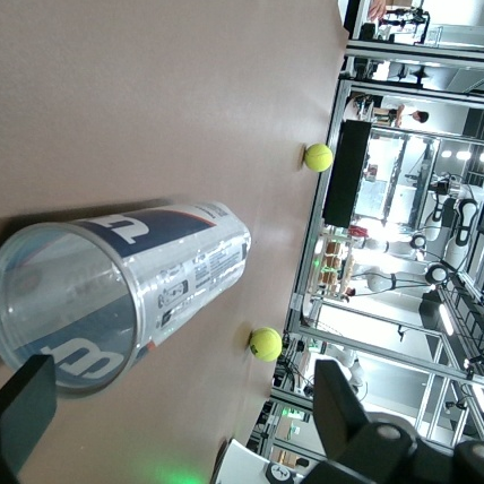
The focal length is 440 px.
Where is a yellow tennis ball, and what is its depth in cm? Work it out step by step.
Location: (266, 342)
Edge pixels: (266, 327), (266, 361)
Apparent size = 361 - 327 = 34 px
Physical size ≈ 6.9 cm
Depth = focal length * physical size / apparent size = 440 * 6.9 / 34 = 89.3 cm
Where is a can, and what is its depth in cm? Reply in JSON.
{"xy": [89, 292], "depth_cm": 26.8}
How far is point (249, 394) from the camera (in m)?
1.064
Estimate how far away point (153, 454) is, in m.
0.463
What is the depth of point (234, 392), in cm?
86.5
